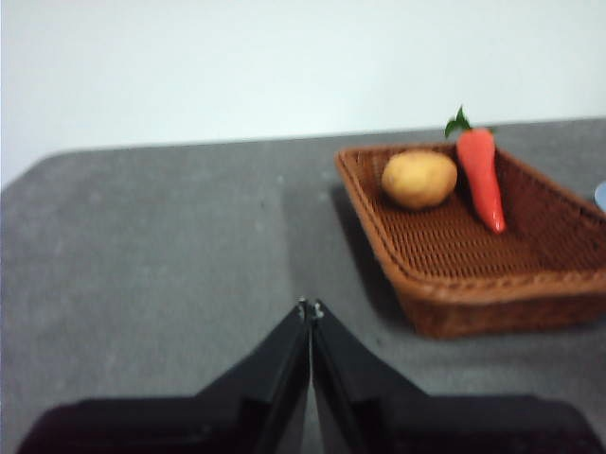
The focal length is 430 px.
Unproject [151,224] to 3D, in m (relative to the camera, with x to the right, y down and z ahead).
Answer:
(-0.177, -0.003, 0.482)

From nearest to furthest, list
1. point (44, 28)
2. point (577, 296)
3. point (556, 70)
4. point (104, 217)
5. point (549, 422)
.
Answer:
point (549, 422) → point (577, 296) → point (104, 217) → point (44, 28) → point (556, 70)

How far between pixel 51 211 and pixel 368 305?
0.40 meters

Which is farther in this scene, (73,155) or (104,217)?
(73,155)

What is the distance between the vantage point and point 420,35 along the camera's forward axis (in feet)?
2.34

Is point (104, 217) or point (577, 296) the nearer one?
point (577, 296)

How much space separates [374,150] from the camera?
509 millimetres

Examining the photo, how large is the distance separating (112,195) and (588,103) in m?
0.85

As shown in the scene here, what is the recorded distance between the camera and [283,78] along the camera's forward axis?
0.71 m

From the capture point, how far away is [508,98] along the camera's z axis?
0.79 meters

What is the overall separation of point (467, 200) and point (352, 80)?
0.34 meters

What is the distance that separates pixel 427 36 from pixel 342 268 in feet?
1.64

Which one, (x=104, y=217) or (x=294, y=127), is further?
(x=294, y=127)

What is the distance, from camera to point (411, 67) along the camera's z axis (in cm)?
73.7

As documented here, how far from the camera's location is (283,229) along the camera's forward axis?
46.8 centimetres

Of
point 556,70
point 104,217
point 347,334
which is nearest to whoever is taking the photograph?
point 347,334

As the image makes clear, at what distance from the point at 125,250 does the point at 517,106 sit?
2.369ft

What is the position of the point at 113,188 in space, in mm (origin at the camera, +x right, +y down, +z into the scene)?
(-263, -52, 576)

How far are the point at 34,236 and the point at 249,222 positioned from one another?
22.7 cm

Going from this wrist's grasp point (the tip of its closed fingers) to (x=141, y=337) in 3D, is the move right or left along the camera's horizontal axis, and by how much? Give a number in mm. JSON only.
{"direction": "left", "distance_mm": 127}

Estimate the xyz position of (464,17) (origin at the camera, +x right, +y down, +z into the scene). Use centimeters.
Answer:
(25.2, -34.5, 70.8)

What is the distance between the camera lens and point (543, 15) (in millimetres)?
724

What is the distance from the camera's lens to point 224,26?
664mm

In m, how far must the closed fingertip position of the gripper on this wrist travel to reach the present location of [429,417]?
0.08

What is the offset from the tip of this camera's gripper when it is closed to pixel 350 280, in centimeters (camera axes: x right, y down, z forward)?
(3.6, 2.0, 25.0)

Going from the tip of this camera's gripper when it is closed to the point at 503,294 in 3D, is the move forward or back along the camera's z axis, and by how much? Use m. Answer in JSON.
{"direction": "forward", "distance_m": 0.129}

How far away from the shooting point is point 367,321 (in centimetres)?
33.6
